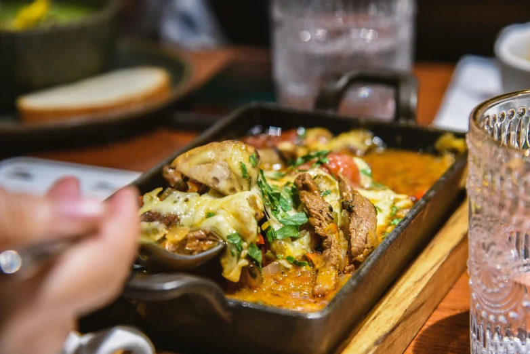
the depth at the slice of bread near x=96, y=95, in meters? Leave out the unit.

0.746

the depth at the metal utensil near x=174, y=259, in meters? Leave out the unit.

0.398

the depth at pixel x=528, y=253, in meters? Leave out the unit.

0.393

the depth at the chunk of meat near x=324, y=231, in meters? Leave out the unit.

0.445

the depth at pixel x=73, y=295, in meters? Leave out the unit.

0.333

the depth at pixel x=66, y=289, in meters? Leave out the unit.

0.331

